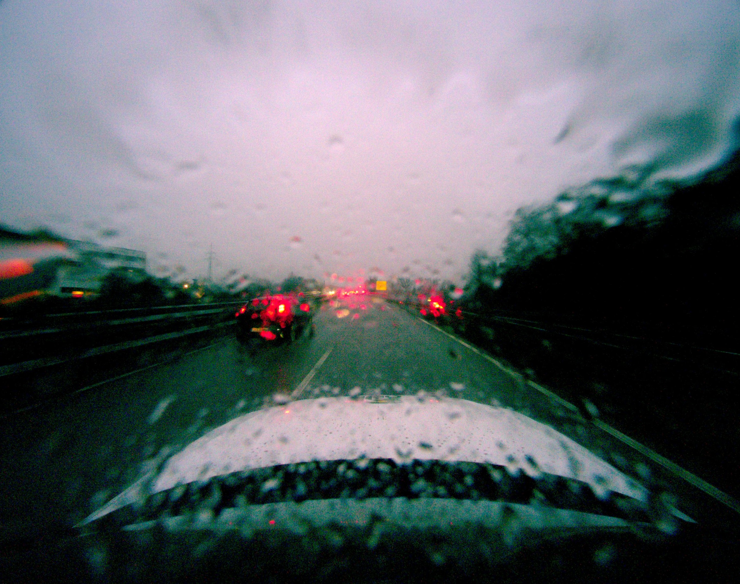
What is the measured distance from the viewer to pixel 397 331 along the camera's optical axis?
10.3 meters

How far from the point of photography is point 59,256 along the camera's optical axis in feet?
222

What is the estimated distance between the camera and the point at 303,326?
9.98 meters

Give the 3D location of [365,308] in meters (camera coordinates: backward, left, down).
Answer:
(-69.36, 2.45, 4.44)

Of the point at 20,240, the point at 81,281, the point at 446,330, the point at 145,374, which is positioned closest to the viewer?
the point at 145,374

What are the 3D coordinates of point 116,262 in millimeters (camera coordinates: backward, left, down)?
(-79994, 74703, -7840)

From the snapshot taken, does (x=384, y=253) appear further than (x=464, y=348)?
Yes

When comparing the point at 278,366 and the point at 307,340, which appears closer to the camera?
the point at 278,366

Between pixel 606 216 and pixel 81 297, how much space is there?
161ft

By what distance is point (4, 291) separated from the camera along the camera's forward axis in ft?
58.6

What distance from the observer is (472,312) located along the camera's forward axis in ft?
34.1

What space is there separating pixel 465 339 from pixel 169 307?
8961 mm

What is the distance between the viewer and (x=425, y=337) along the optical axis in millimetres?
9231

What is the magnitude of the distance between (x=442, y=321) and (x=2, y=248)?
99.3m

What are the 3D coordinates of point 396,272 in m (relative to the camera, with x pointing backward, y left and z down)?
(-69.28, -5.25, -4.46)

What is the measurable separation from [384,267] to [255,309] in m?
62.9

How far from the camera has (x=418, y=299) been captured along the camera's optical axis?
248 feet

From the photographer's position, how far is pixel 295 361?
20.8ft

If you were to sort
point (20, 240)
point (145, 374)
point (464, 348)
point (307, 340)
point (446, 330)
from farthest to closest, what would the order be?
point (20, 240), point (446, 330), point (307, 340), point (464, 348), point (145, 374)

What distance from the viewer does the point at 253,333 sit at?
679cm

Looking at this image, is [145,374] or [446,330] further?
[446,330]

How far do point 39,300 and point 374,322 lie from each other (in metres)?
54.6

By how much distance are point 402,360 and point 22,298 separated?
2861 centimetres
